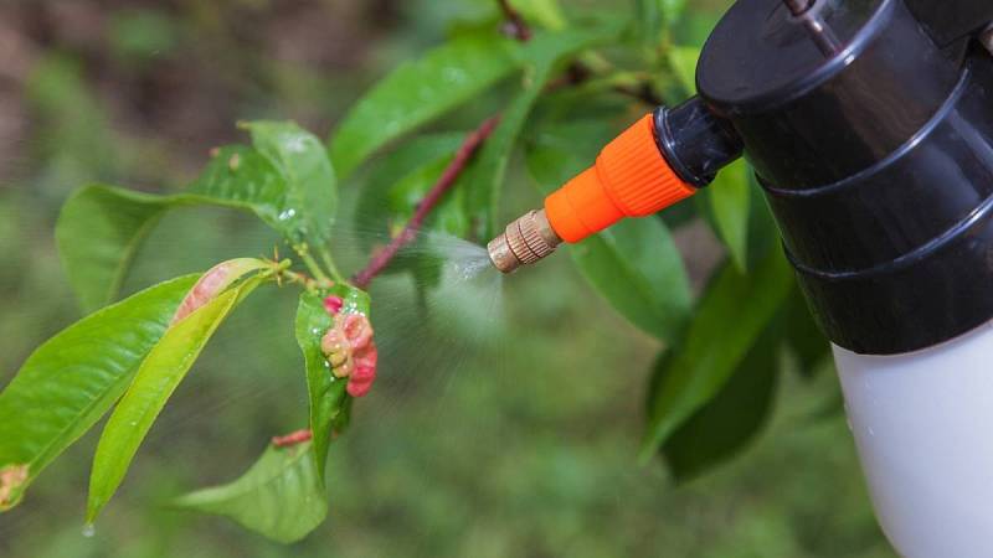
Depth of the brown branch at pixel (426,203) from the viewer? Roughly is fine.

68 cm

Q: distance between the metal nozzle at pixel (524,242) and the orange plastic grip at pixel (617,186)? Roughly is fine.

3 cm

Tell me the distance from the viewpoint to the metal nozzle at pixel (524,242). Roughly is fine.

52 cm

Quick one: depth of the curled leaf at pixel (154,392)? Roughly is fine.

51 cm

